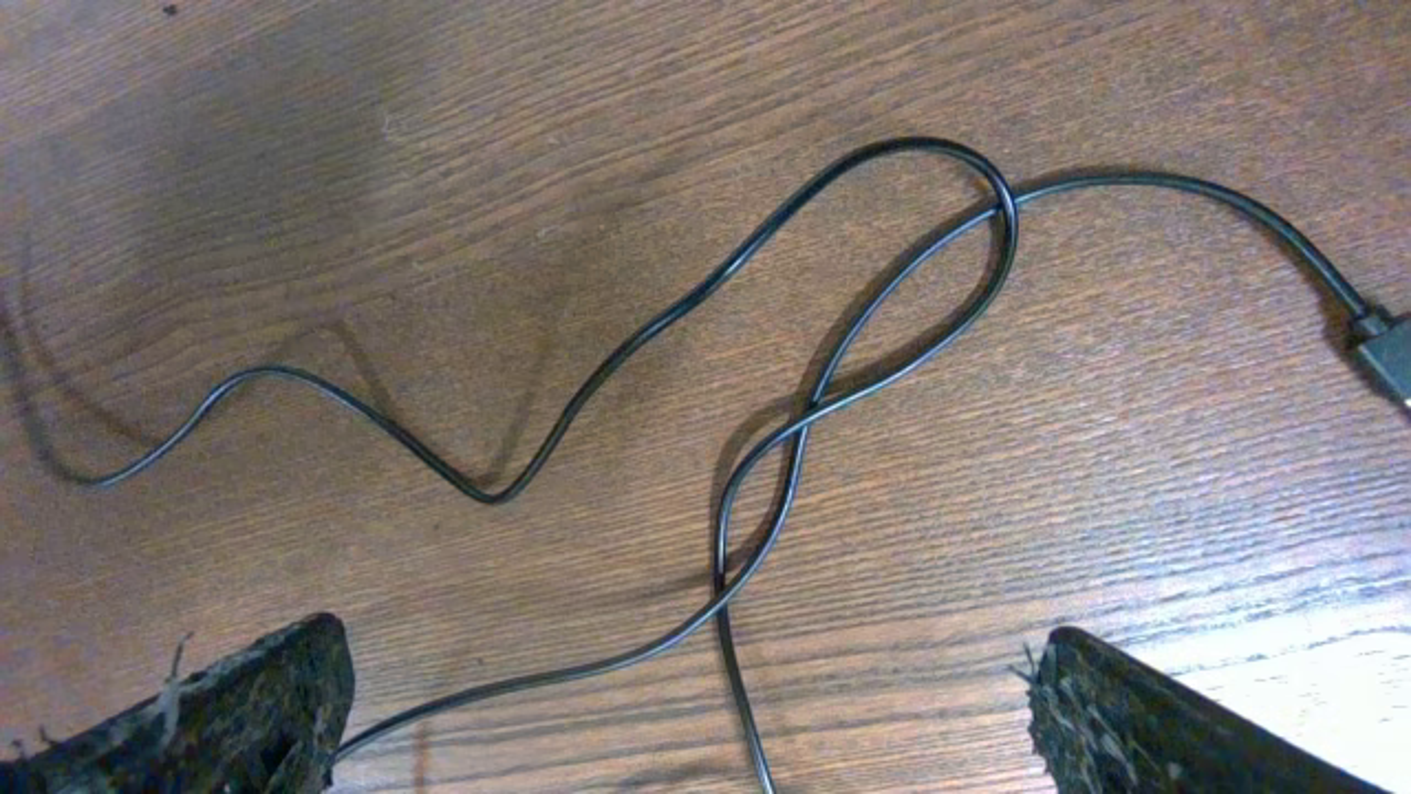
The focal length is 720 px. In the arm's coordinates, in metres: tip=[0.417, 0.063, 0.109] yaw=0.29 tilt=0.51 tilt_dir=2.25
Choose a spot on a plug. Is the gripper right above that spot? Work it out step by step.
Plug: pixel (1383, 349)
Spot straight below the gripper: (783, 532)
Offset right in the picture: about 0.145 m
Offset up in the picture: about 0.050 m
Picture right, in the arm's axes = (cos(yaw), sin(yaw)) = (cos(0.29), sin(0.29)) = (0.958, 0.286)
Picture up, in the arm's axes = (-sin(yaw), cos(yaw)) = (-0.286, 0.958)
Move = offset right * picture right + offset up * picture up = 0.145 * (0.958, 0.286) + 0.050 * (-0.286, 0.958) = (0.125, 0.089) m
New position = tip + move = (0.417, 0.063) + (0.125, 0.089) = (0.542, 0.152) m
Distance to move = sqrt(0.125^2 + 0.089^2) = 0.153 m
Lined up (within 0.02 m)? 0.153 >= 0.02, so no
